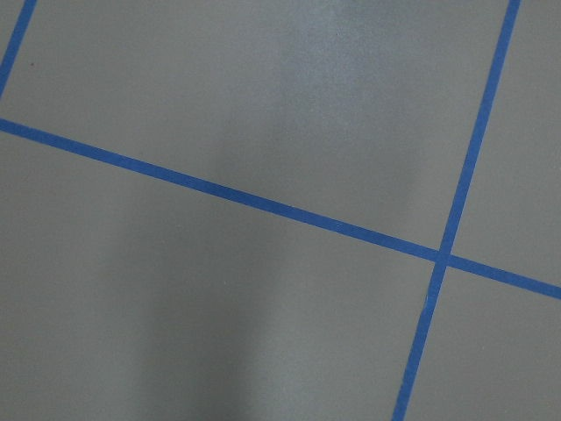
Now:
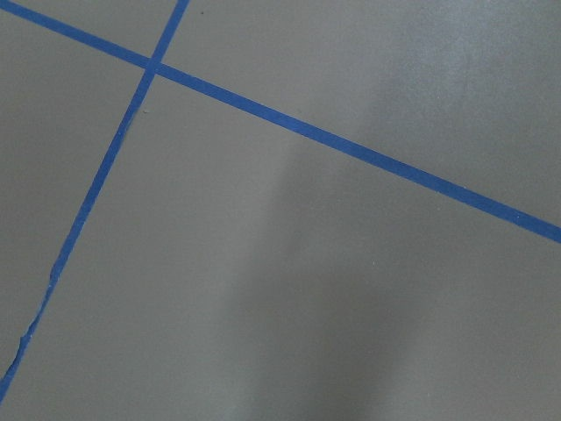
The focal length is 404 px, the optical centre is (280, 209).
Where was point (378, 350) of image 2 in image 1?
[236, 359]
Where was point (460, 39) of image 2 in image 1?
[273, 73]
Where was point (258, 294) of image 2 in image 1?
[118, 329]
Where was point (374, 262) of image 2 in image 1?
[223, 281]
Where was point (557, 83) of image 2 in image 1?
[356, 107]
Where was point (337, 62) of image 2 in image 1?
[166, 101]
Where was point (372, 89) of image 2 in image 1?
[202, 123]
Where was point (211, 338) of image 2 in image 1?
[77, 379]
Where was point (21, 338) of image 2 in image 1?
out of view
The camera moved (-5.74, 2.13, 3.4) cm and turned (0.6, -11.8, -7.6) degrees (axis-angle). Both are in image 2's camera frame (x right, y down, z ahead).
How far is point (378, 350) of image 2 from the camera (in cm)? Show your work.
In image 1: (236, 359)
Lens distortion: small
Corrected for the turn = (236, 359) rotated by (-0.6, 11.8, 7.6) degrees = (300, 361)
Parallax in x = 300 - 378 = -78 px
Pixels from centre = 300 - 280 = 20 px
Depth = (focal length × move right - pixels from centre × move ahead) / parallax = (404 × (-5.74) - 20 × 3.4) / (-78) = (-2318.96 - 68) / (-78) = -2386.96 / (-78) = 30.6 cm
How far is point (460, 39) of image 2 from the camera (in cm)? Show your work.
In image 1: (273, 73)
Lens distortion: small
Corrected for the turn = (273, 73) rotated by (-0.6, 11.8, 7.6) degrees = (375, 81)
Parallax in x = 375 - 460 = -85 px
Pixels from centre = 375 - 280 = 95 px
Depth = (focal length × move right - pixels from centre × move ahead) / parallax = (404 × (-5.74) - 95 × 3.4) / (-85) = (-2318.96 - 323) / (-85) = -2641.96 / (-85) = 31.1 cm
